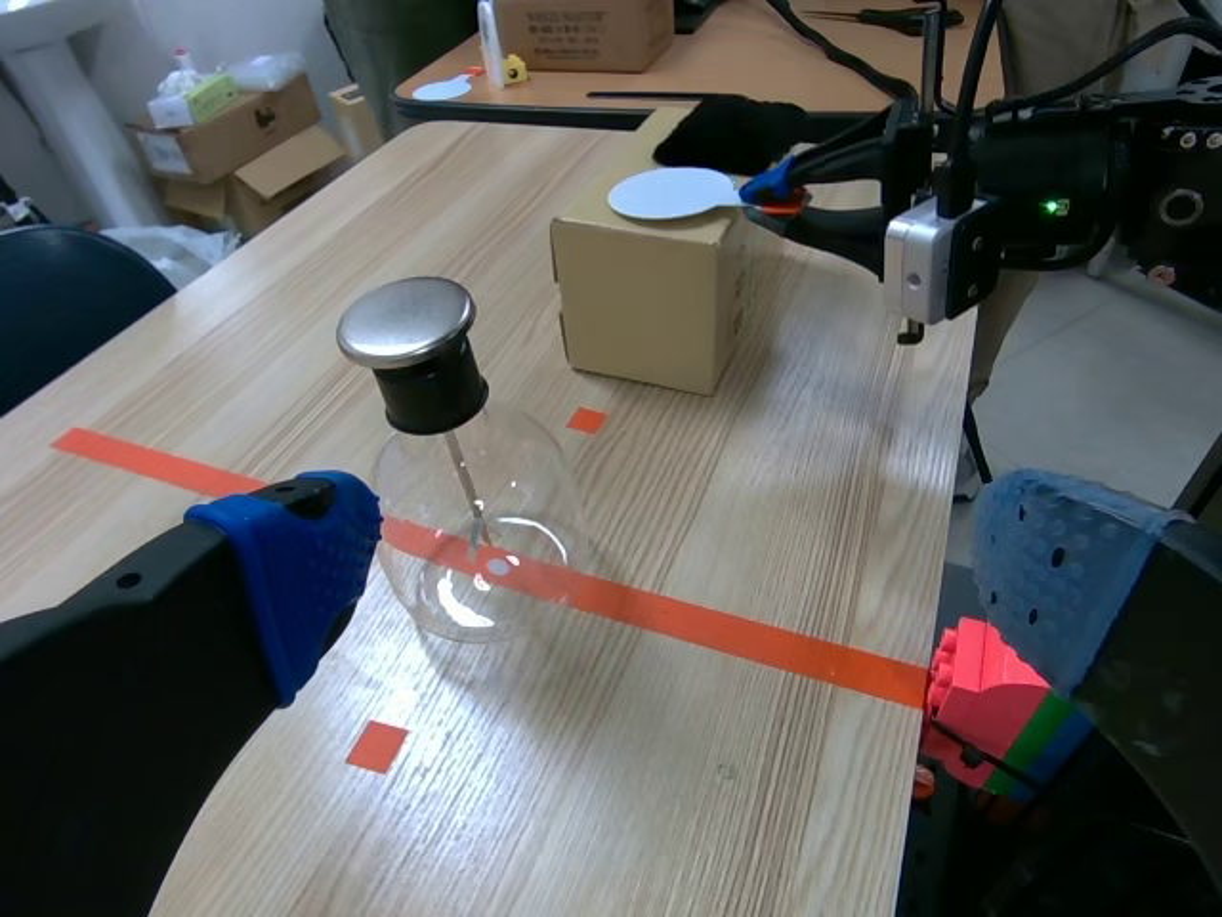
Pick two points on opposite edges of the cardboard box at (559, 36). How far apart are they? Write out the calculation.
Real size ≈ 20.9 cm
Edge pixels: (499, 36), (673, 36)
Size in pixels = 673 - 499 = 174 px
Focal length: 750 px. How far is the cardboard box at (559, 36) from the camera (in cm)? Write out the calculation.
Distance from the camera = focal length * real size / size in pixels = 750 * 20.9 / 174 = 90.1 cm
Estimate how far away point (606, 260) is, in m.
0.416
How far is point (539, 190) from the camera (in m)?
0.676
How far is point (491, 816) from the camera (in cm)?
29.1
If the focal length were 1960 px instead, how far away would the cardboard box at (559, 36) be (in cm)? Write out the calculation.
Distance from the camera = focal length * real size / size in pixels = 1960 * 20.9 / 174 = 235.4 cm
